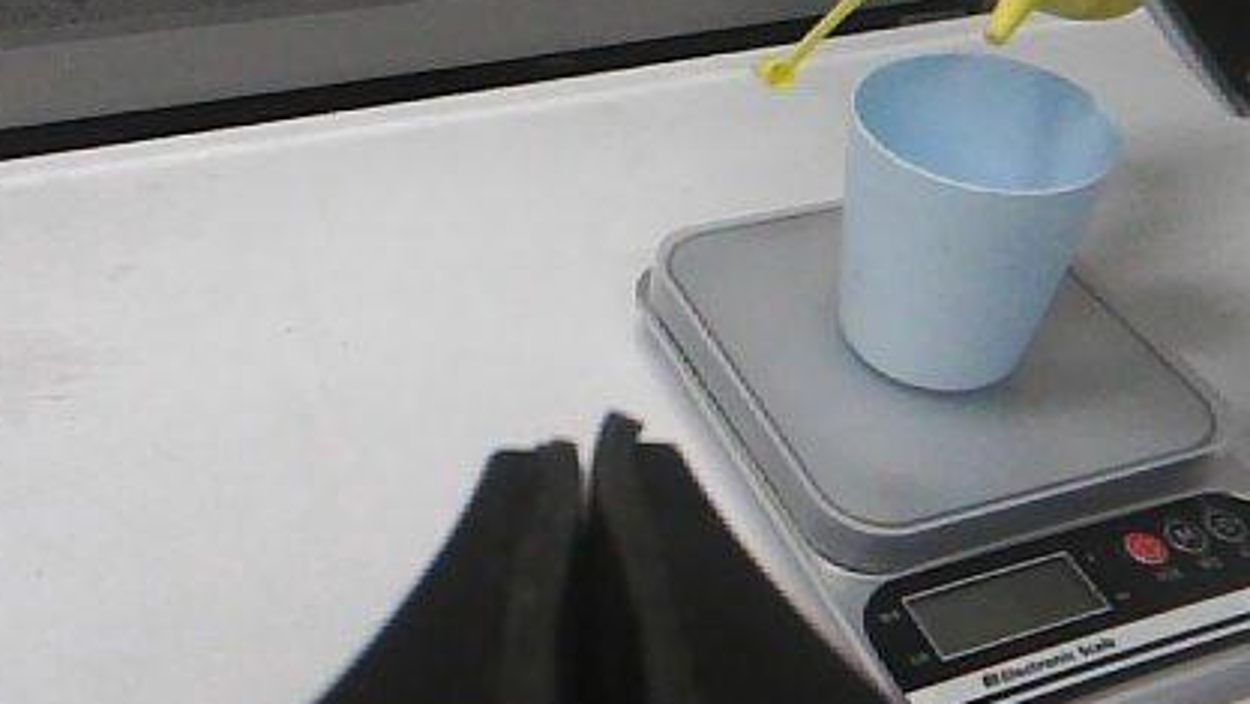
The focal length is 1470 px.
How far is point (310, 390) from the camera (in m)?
0.48
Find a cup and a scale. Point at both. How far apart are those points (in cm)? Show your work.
Cup: pixel (981, 157), depth ≈ 45.8 cm
Scale: pixel (1041, 552), depth ≈ 41.7 cm
Difference across the image ≈ 11.3 cm
Depth difference = 45.8 − 41.7 = 4.1 cm
Straight-line distance = √(difference across the image² + depth difference²) = √(11.3² + 4.1²) = 12.0 cm
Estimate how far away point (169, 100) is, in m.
0.60
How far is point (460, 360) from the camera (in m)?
0.50
